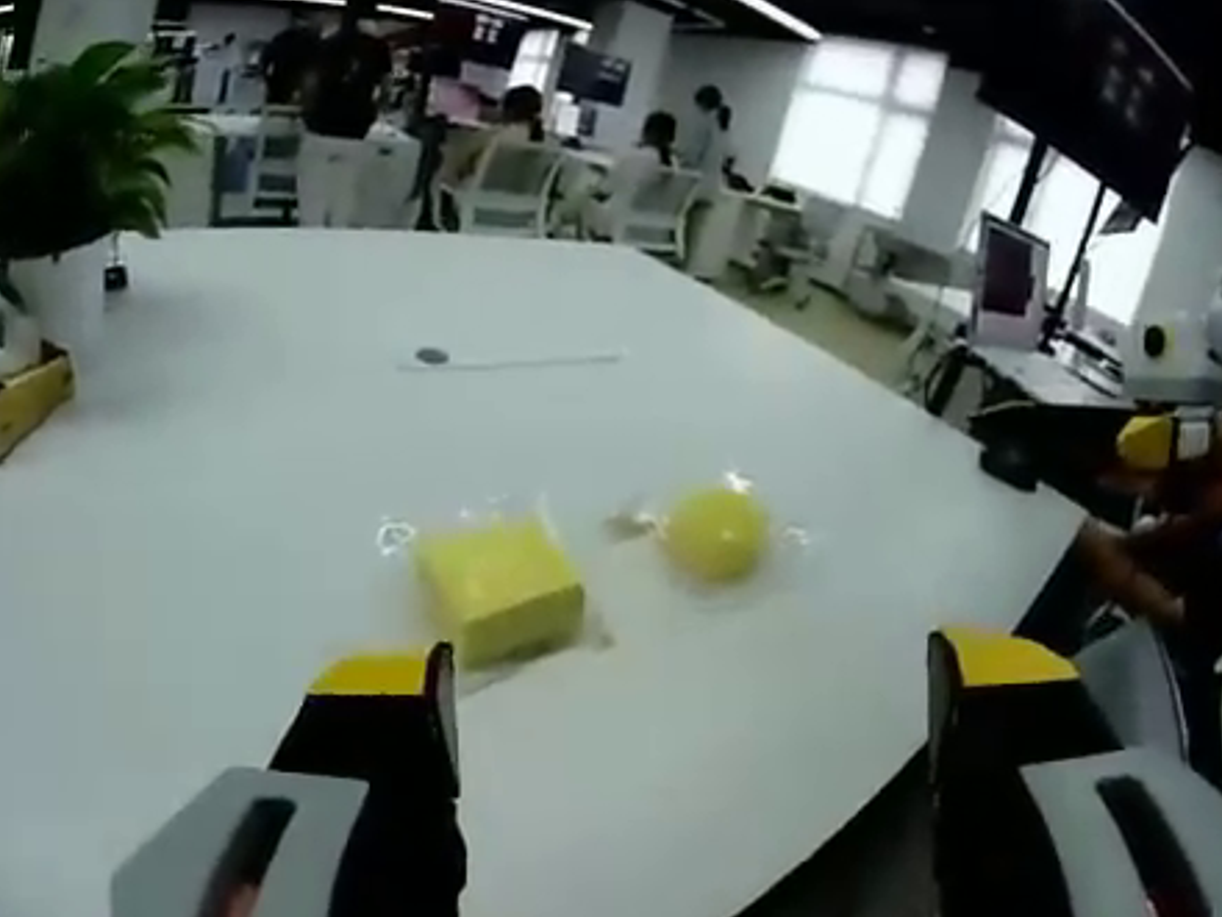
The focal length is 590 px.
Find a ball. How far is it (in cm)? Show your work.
Position in the image: (715, 532)
Edge pixels: (665, 534), (767, 534)
Apparent span = 767 - 665 = 102 px
Real span ≈ 7.9 cm
Depth = focal length · real span / apparent span = 590 · 7.9 / 102 = 45.7 cm
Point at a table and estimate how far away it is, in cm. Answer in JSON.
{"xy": [209, 457], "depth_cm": 35.2}
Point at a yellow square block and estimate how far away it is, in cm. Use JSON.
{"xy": [498, 587], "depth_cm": 30.9}
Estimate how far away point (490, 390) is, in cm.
60.1
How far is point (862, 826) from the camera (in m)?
0.258
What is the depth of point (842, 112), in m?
5.372
